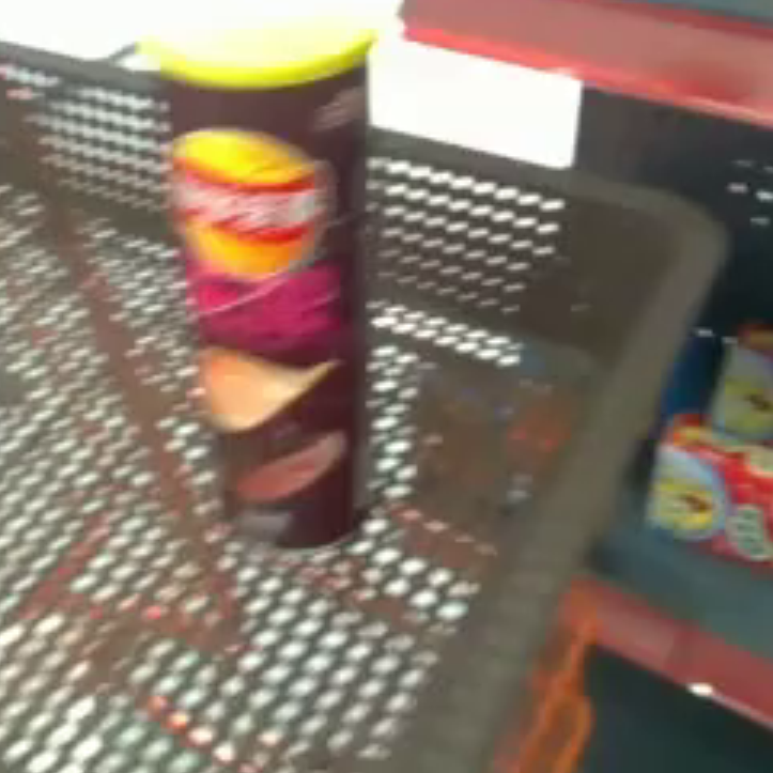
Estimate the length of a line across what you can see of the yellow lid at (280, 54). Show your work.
Physical size ≈ 5.6 cm
Opposite edges: (160, 68), (371, 45)
Apparent size = √((371 - 160)² + (68 - 45)²) = 212 px
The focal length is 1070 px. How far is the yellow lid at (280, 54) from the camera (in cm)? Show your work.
Depth = focal length × physical size / apparent size = 1070 × 5.6 / 212 = 28.3 cm
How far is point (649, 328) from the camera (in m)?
0.40
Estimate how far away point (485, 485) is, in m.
0.45
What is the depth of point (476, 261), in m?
0.49
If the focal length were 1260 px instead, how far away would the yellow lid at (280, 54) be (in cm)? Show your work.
Depth = focal length × physical size / apparent size = 1260 × 5.6 / 212 = 33.3 cm
